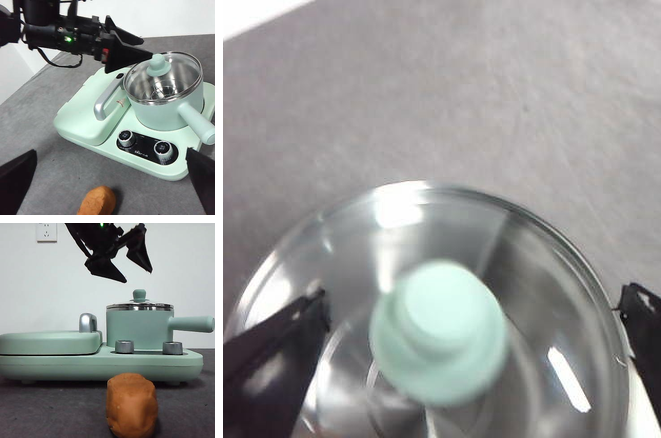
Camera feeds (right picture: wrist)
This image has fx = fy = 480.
the knob seen at (439, 328) offset from fingertips along pointing direction: 2.2 cm
the knob seen at (439, 328) lateral position vs fingertips: 1.3 cm left
